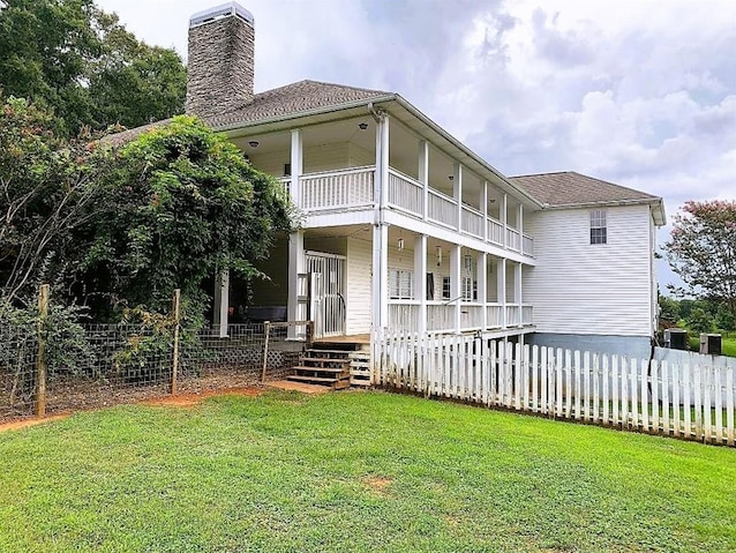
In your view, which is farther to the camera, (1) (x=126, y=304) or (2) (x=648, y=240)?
(2) (x=648, y=240)

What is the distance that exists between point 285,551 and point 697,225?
93.3 feet

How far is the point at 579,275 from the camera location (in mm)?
22063

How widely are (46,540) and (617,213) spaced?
72.8 feet

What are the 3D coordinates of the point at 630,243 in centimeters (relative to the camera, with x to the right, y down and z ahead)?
(1045, -133, 2119)

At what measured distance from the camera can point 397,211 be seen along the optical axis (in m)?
12.0

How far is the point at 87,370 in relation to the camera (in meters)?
7.97

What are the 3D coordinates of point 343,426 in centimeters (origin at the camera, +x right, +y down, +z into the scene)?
(-32, 195, 691)

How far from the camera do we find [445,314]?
14494 millimetres

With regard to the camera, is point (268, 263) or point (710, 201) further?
point (710, 201)

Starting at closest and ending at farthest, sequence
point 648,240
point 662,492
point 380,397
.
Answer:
point 662,492
point 380,397
point 648,240

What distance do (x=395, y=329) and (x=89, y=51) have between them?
2483 cm

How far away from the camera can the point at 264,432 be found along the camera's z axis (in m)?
6.51

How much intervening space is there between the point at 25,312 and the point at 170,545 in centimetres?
506

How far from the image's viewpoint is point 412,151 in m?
15.3

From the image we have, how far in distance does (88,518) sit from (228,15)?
15.9 m

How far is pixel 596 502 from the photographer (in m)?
4.41

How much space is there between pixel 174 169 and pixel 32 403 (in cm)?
476

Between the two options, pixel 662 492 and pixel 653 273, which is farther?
pixel 653 273

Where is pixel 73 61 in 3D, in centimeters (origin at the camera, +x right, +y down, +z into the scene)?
(-1454, -1058, 2622)

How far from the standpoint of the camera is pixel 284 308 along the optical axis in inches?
561

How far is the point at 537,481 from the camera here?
4869 mm

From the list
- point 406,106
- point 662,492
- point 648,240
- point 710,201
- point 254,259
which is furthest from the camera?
point 710,201
